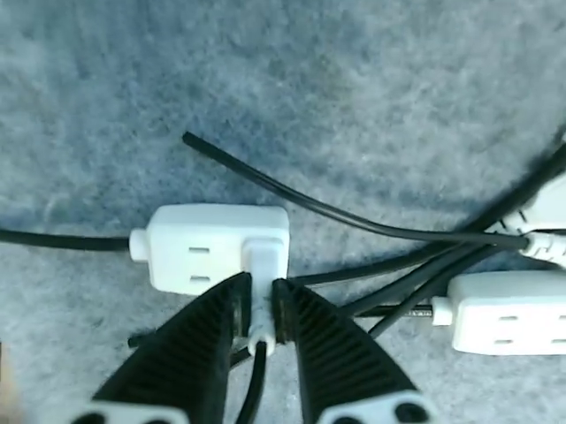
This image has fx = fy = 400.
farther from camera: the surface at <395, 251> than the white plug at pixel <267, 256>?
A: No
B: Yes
B: Yes

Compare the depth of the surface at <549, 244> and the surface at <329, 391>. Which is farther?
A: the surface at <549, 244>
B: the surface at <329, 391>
A: the surface at <549, 244>

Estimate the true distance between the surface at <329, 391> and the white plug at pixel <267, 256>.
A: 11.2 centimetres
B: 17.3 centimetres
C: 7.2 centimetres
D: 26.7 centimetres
C: 7.2 centimetres

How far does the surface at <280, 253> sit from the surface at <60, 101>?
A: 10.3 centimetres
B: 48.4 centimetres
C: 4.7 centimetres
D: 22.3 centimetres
A: 10.3 centimetres

